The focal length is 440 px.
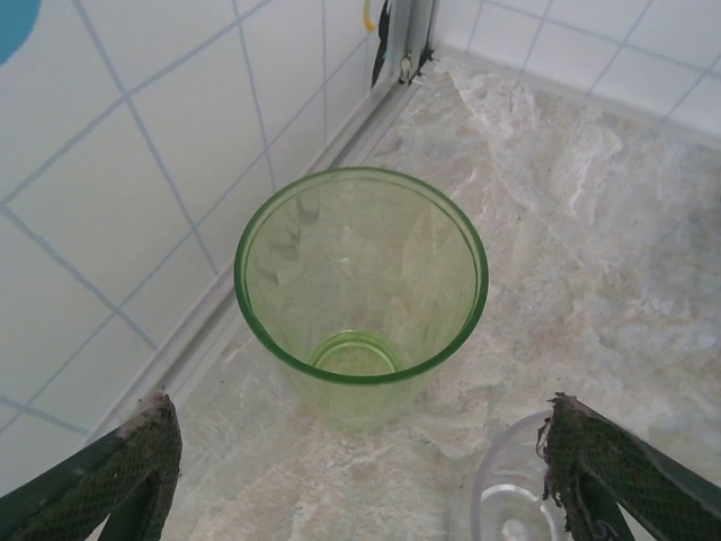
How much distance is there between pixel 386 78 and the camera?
47.0cm

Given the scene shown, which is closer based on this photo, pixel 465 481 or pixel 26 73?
pixel 26 73

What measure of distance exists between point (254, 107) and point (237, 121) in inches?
0.72

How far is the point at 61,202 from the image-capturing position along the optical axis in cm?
19.3

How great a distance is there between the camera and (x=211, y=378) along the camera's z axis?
26.6cm

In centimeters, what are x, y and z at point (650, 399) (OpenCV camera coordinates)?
(17.7, 7.7, 26.5)

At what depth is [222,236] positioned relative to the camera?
12.79 inches

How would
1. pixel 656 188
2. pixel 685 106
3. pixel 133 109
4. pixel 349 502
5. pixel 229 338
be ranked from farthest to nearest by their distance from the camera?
pixel 685 106 > pixel 656 188 > pixel 229 338 > pixel 349 502 > pixel 133 109

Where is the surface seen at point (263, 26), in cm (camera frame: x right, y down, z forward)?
(-5.8, -14.8, 26.4)

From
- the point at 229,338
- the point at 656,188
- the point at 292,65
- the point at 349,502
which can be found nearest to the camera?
the point at 349,502

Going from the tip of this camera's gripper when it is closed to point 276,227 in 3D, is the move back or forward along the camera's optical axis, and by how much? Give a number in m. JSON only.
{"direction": "forward", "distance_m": 0.065}

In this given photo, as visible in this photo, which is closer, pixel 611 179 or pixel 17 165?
pixel 17 165

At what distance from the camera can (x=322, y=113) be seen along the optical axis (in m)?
0.386

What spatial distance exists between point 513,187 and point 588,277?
0.091m

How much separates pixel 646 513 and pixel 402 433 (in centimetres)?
19.6

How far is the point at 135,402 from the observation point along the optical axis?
296 millimetres

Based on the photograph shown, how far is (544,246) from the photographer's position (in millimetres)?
322

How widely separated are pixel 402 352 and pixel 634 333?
0.515ft

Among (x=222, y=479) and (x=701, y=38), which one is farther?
(x=701, y=38)

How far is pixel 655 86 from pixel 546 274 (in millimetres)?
244

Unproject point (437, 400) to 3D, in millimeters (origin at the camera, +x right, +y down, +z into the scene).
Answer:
(47, 76, 262)

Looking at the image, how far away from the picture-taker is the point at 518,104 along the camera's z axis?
40.2cm

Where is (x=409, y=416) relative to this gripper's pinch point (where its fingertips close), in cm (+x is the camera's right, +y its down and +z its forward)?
(2.8, 5.1, 16.1)

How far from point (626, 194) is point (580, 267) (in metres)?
0.089

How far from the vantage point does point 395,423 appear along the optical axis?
0.255m

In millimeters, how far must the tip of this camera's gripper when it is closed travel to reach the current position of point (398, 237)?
100

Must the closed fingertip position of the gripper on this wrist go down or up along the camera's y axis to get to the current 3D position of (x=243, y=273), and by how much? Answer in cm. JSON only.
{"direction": "up", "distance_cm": 3.3}
